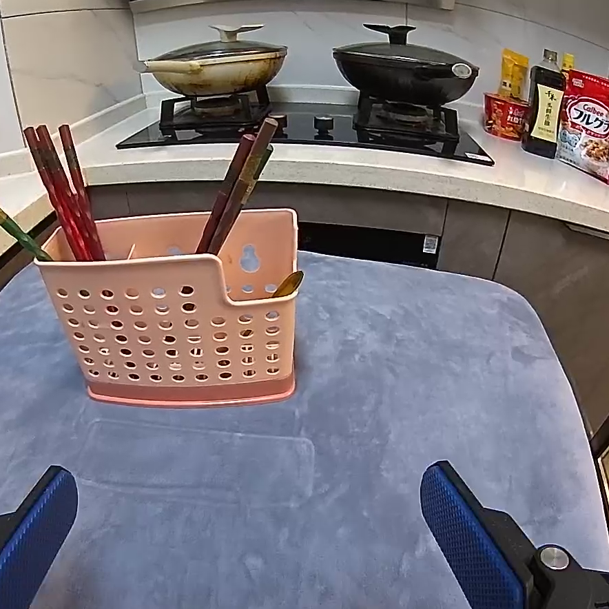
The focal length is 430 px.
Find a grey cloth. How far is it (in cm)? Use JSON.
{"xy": [249, 605], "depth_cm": 23.4}
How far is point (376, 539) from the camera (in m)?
0.261
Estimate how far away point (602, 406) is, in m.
0.844
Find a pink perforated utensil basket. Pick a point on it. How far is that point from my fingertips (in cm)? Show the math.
Where the fingertips would meet: at (253, 469), depth ≈ 12.9 cm
Pink perforated utensil basket: at (161, 325), depth ≈ 30.1 cm
Ahead = object depth - fingertip depth = 30.1 - 12.9 = 17.2 cm
Right of the fingertips ≈ -6.4 cm
Down from the fingertips ≈ -5.5 cm
Straight-line distance = √(ahead² + right² + down²) = √(17.2² + (-6.4)² + (-5.5)²) = 19.2 cm
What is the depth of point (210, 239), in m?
0.256
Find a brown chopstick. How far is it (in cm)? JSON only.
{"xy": [249, 138], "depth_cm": 20.8}
